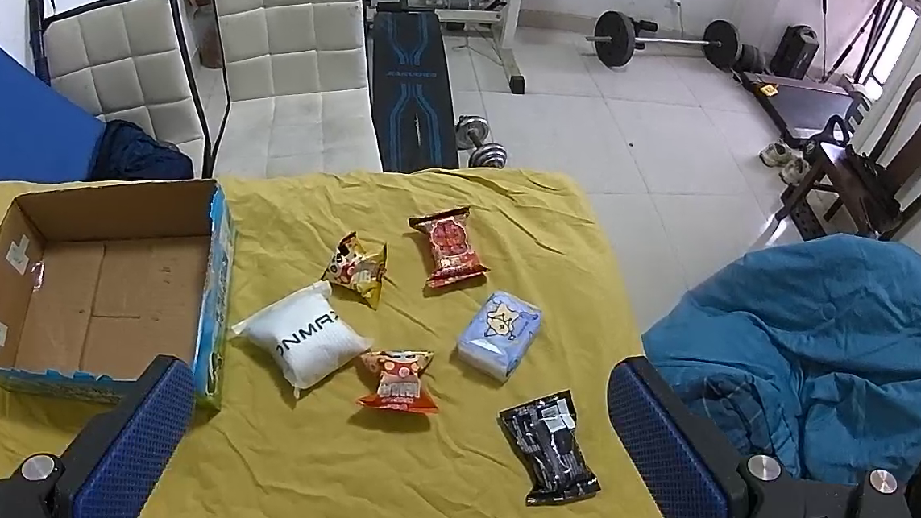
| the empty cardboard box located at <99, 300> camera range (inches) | 22.1 |
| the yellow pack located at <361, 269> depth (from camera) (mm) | 588 |
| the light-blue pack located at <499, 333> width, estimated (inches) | 2.8 |
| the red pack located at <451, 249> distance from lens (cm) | 61.5 |
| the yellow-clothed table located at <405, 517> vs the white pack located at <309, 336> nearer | yellow-clothed table |
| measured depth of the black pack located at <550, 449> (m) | 0.462 |
